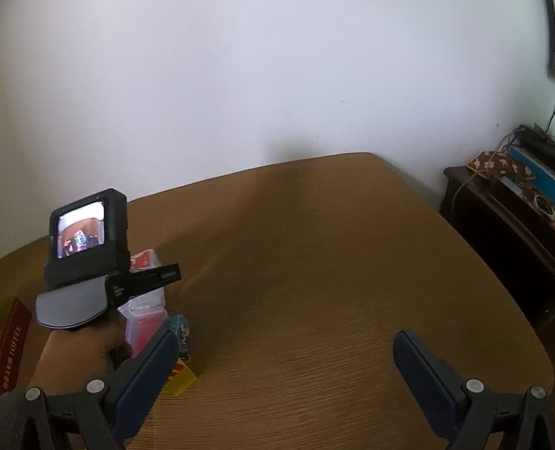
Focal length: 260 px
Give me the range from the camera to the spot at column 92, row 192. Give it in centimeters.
The camera is 50.3 cm from the spot at column 92, row 192.
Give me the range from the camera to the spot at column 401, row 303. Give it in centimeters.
The camera is 25.5 cm from the spot at column 401, row 303.
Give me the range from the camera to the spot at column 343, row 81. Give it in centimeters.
The camera is 48.0 cm from the spot at column 343, row 81.
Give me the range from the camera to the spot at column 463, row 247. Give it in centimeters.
The camera is 30.0 cm from the spot at column 463, row 247.
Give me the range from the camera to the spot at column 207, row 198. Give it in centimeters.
The camera is 48.9 cm from the spot at column 207, row 198.
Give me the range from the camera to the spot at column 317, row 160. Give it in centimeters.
The camera is 56.0 cm from the spot at column 317, row 160.
